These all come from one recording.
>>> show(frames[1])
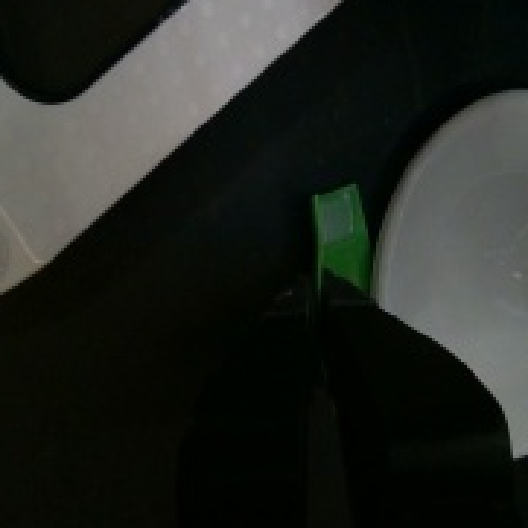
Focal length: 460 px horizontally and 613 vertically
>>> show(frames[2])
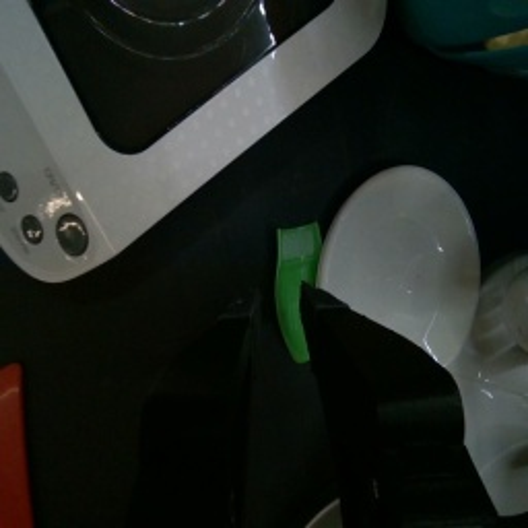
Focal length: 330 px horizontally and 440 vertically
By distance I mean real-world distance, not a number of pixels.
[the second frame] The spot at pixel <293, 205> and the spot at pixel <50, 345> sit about 14 cm from each other.
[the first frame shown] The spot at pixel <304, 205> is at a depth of 15 cm.
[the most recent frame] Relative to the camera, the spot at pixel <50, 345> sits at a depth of 16 cm.
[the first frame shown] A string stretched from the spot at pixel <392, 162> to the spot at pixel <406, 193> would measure 1 cm.
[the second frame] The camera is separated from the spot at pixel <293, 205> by 18 cm.
